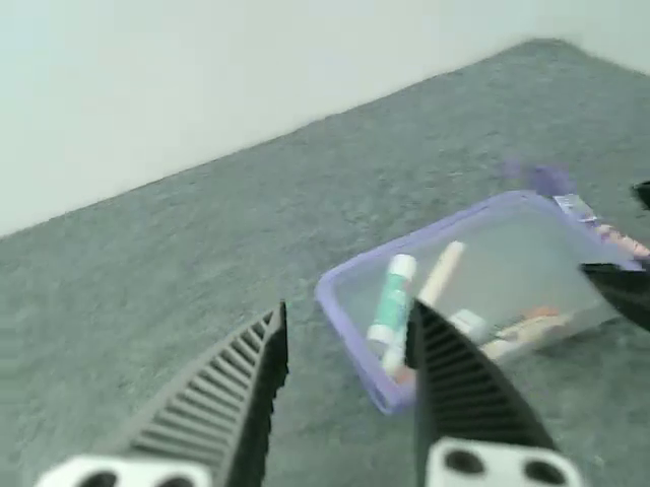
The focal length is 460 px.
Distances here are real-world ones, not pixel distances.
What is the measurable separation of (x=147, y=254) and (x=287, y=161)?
7.11 inches

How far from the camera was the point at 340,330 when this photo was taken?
12.36 inches

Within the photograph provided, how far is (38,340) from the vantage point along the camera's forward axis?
34.9cm

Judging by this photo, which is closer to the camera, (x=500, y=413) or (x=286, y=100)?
(x=500, y=413)

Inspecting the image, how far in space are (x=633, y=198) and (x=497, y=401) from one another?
42.0 cm

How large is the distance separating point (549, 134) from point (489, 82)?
141 millimetres

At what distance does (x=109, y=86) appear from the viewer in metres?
0.42

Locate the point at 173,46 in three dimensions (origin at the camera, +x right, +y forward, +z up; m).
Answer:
(-0.140, 0.430, 0.185)

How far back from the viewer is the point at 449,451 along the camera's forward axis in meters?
0.07

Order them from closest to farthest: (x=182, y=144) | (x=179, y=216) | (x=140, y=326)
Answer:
(x=140, y=326), (x=179, y=216), (x=182, y=144)

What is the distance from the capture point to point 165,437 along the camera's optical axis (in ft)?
0.27

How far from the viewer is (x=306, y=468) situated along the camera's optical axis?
0.877 feet

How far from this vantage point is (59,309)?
1.212 feet

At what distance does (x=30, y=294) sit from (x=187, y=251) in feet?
0.43

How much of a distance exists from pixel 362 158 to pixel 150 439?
0.44 metres

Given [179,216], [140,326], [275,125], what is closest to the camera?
[140,326]

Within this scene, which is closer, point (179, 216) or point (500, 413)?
point (500, 413)

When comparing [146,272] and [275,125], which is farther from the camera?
[275,125]

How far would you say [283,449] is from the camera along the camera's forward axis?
27.6 centimetres

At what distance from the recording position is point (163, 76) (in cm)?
44.0

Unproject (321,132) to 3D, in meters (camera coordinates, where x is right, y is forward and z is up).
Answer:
(-0.002, 0.544, 0.133)

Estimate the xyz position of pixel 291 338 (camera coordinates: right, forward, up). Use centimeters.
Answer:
(-2.3, 33.4, -6.9)

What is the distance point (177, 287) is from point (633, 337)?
34.0cm
